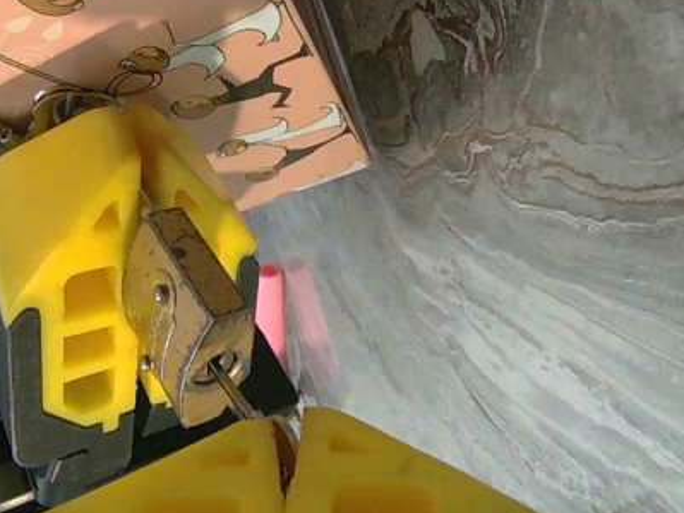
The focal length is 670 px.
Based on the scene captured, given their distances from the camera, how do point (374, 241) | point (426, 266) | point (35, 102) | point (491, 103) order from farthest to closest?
point (374, 241), point (426, 266), point (491, 103), point (35, 102)

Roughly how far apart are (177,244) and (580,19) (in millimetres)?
84

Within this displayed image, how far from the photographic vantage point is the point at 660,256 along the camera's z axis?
0.400 feet

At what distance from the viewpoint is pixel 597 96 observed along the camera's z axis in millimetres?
125

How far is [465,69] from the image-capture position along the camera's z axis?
170 mm

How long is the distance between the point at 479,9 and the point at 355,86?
10.6cm

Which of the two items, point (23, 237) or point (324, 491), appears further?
point (23, 237)

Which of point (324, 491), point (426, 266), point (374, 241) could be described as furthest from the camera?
point (374, 241)

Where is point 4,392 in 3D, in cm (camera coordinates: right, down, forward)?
(-6.4, 2.6, 12.4)

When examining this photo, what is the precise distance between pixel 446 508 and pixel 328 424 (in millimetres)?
23

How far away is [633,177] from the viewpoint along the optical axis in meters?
0.123

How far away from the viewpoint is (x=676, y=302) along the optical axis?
12.2 cm

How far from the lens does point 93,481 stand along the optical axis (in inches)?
5.72

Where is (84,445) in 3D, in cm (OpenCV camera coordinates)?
(-5.3, 3.9, 13.6)

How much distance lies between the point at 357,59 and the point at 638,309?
15.2 cm

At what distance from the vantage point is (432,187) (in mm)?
211

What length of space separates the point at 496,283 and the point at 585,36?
7.9 centimetres

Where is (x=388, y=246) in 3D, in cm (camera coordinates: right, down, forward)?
(1.8, -0.4, 27.1)

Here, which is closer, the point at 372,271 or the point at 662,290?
the point at 662,290

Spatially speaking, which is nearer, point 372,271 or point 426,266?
point 426,266

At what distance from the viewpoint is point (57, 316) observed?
0.117 m

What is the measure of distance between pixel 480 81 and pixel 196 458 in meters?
0.120

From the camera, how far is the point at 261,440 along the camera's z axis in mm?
84
